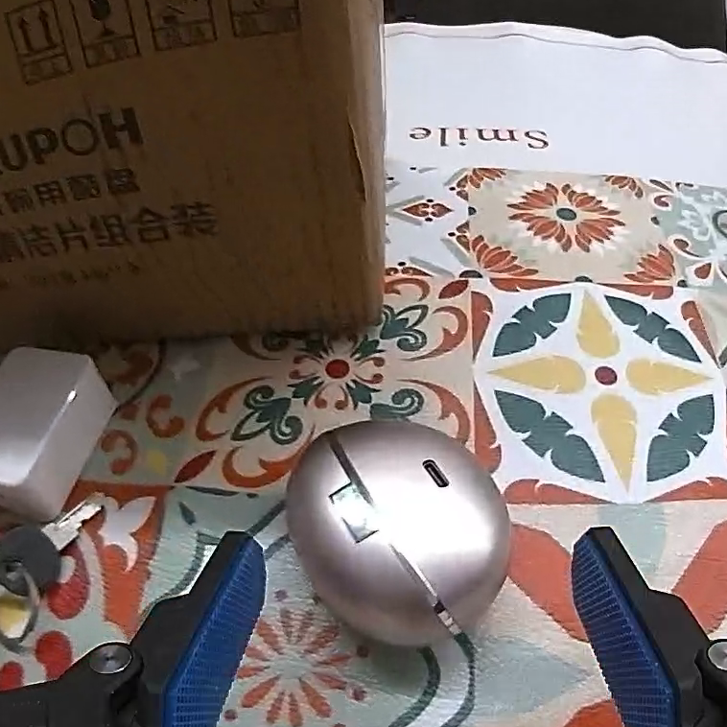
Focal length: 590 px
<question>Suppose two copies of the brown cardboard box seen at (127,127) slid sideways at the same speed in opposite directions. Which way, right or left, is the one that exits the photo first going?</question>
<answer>left</answer>
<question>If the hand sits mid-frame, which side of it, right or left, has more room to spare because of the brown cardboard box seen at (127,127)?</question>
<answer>right</answer>
